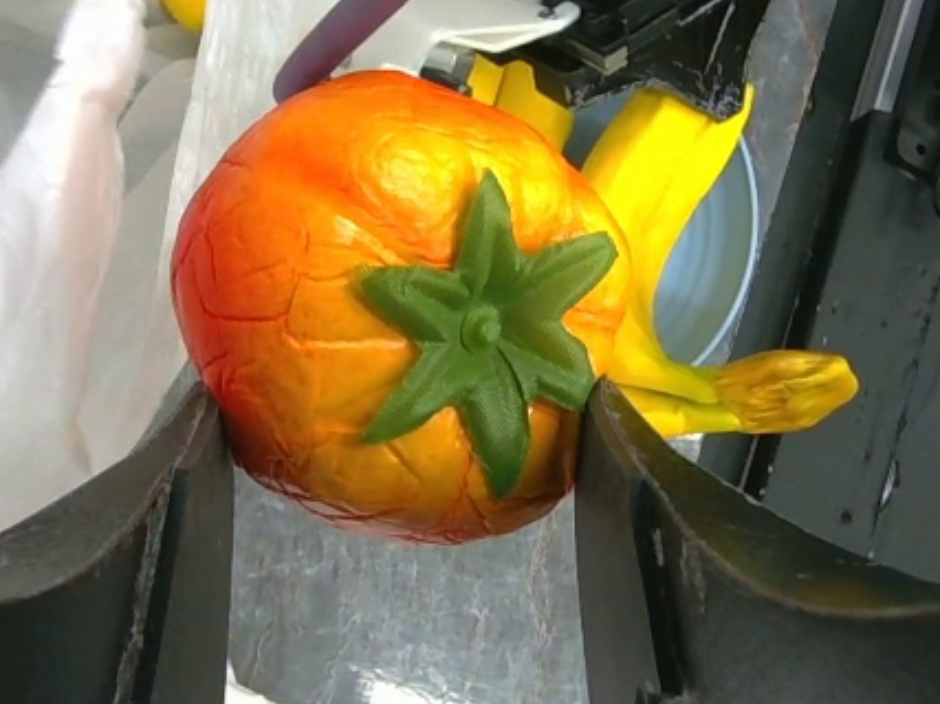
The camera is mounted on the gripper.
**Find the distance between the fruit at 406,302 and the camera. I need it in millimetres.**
116

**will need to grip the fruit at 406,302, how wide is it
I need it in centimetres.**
6.7

